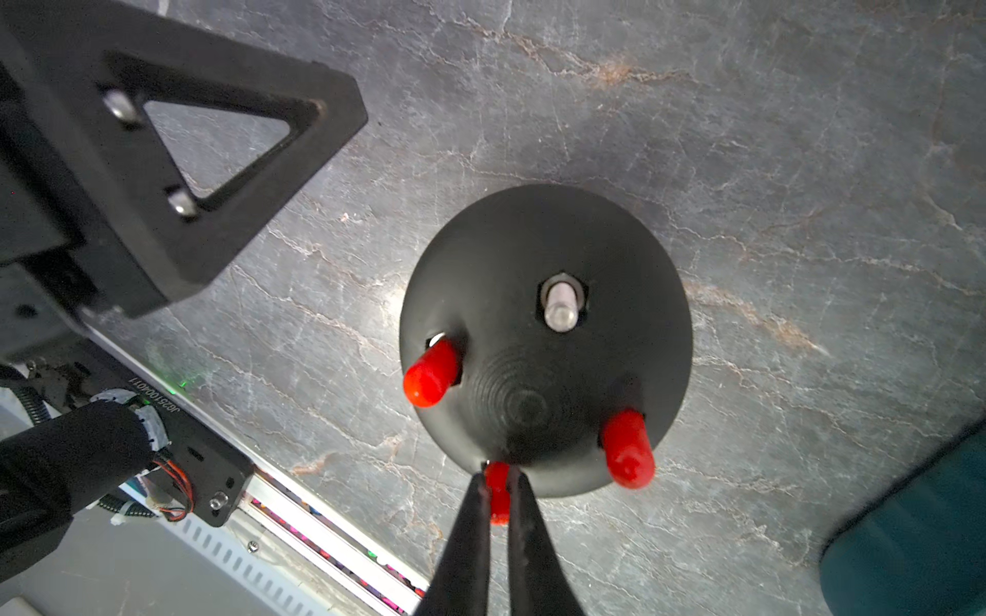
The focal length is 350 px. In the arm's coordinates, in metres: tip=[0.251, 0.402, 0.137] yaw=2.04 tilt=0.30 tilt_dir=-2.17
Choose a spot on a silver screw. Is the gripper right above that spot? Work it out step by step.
Silver screw: at (118, 101)
Where the gripper would land: (499, 485)
Offset right in the image: about -0.087 m
Offset up in the image: about 0.094 m
Image right, in the arm's axes = (cos(yaw), sin(yaw)) = (cos(2.04), sin(2.04)) = (-0.452, 0.892)
Image up, in the arm's axes = (-sin(yaw), cos(yaw)) = (-0.892, -0.452)
Move = offset right * image right + offset up * image up = -0.087 * (-0.452, 0.892) + 0.094 * (-0.892, -0.452) = (-0.045, -0.120) m
New position = tip + move = (0.251, 0.402) + (-0.045, -0.120) = (0.206, 0.282) m
Distance to move = sqrt((-0.045)^2 + (-0.120)^2) = 0.128 m
Lined up (within 0.02 m)? 0.128 >= 0.02, so no
